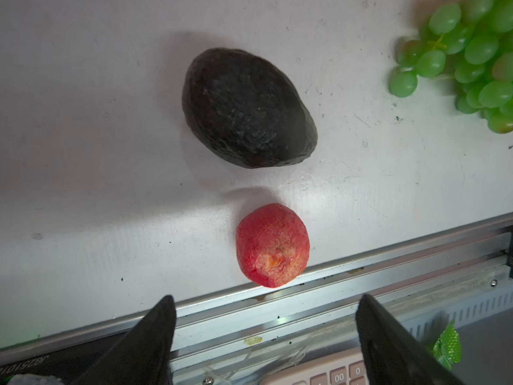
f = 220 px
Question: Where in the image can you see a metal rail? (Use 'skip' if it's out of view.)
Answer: 391,260

